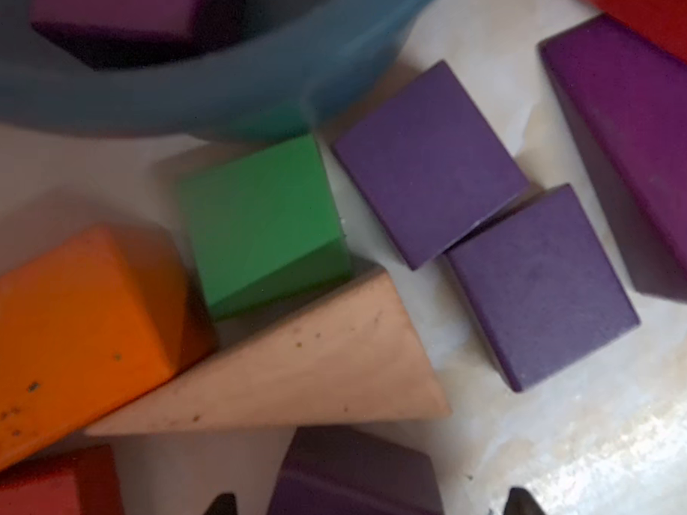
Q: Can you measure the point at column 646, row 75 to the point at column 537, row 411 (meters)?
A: Roughly 0.072 meters in a straight line.
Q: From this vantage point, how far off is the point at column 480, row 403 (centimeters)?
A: I'd say 11.5 centimeters.
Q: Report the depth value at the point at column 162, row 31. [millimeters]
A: 87 millimeters.
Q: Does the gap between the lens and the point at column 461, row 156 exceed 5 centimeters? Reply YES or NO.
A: YES
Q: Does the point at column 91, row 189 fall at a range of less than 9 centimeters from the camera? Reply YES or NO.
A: NO
